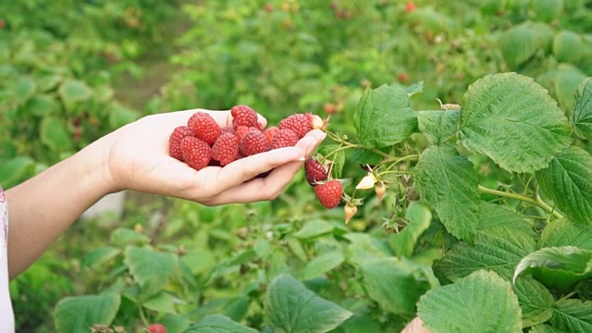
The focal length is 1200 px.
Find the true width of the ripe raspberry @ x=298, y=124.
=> 2 cm
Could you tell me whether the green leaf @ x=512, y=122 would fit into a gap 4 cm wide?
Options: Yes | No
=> No
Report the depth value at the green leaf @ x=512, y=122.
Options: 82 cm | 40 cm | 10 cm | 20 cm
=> 82 cm
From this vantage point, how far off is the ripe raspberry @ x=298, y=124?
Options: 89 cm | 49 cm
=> 89 cm
